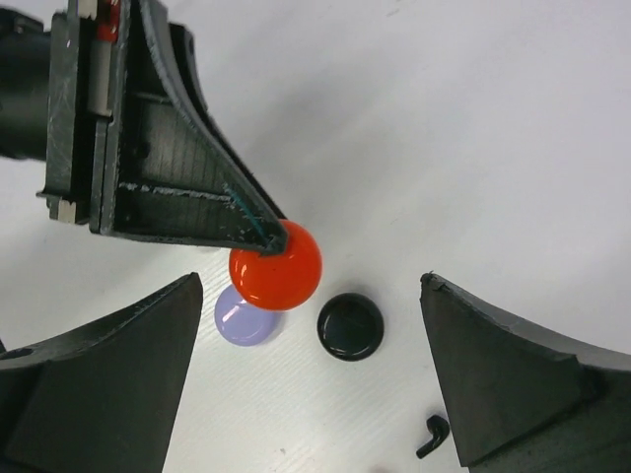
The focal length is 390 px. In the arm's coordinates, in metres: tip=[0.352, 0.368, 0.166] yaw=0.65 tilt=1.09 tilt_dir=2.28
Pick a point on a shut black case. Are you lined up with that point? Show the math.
Shut black case: pixel (350, 327)
Going straight down, the gripper lands at: (334, 296)
Offset right in the picture ≈ 0.012 m
Offset up in the picture ≈ -0.023 m
Picture right, in the arm's axes = (cos(yaw), sin(yaw)) = (cos(0.65), sin(0.65)) = (0.796, 0.605)
Picture up, in the arm's axes = (-sin(yaw), cos(yaw)) = (-0.605, 0.796)
Move = offset right × picture right + offset up × picture up = 0.012 × (0.796, 0.605) + (-0.023) × (-0.605, 0.796) = (0.023, -0.011) m
Target = tip + move = (0.352, 0.368) + (0.023, -0.011) = (0.375, 0.357) m
Distance to move = √(0.023² + (-0.011)²) = 0.025 m
Lined up (within 0.02 m)? 0.025 ≥ 0.02, so no
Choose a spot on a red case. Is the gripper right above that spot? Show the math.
Red case: pixel (274, 267)
Going straight down, the gripper lands at: (334, 296)
Offset right in the picture ≈ -0.024 m
Offset up in the picture ≈ 0.010 m
Picture right, in the arm's axes = (cos(yaw), sin(yaw)) = (cos(0.65), sin(0.65)) = (0.796, 0.605)
Picture up, in the arm's axes = (-sin(yaw), cos(yaw)) = (-0.605, 0.796)
Move = offset right × picture right + offset up × picture up = -0.024 × (0.796, 0.605) + 0.010 × (-0.605, 0.796) = (-0.025, -0.007) m
Target = tip + move = (0.352, 0.368) + (-0.025, -0.007) = (0.327, 0.361) m
Distance to move = √((-0.025)² + (-0.007)²) = 0.026 m
Lined up (within 0.02 m)? 0.026 ≥ 0.02, so no
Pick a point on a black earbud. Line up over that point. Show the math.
Black earbud: pixel (439, 430)
Going straight down, the gripper lands at: (334, 296)
Offset right in the picture ≈ 0.070 m
Offset up in the picture ≈ -0.092 m
Picture right, in the arm's axes = (cos(yaw), sin(yaw)) = (cos(0.65), sin(0.65)) = (0.796, 0.605)
Picture up, in the arm's axes = (-sin(yaw), cos(yaw)) = (-0.605, 0.796)
Move = offset right × picture right + offset up × picture up = 0.070 × (0.796, 0.605) + (-0.092) × (-0.605, 0.796) = (0.111, -0.031) m
Target = tip + move = (0.352, 0.368) + (0.111, -0.031) = (0.463, 0.337) m
Distance to move = √(0.111² + (-0.031)²) = 0.115 m
Lined up before the move (within 0.02 m)? 0.115 ≥ 0.02, so no
